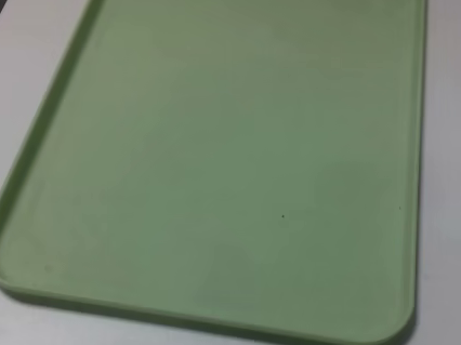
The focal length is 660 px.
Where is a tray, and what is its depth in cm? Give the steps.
Pixel: (214, 173)
Edges: (20, 153), (418, 167)
Size in the image = √((418 − 20)² + (167 − 153)²) = 398 px
Real size ≈ 27.1 cm
Distance = focal length × real size / size in the image = 660 × 27.1 / 398 = 44.9 cm
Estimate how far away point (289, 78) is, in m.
0.50
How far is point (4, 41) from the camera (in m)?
0.51
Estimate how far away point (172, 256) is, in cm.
41.1
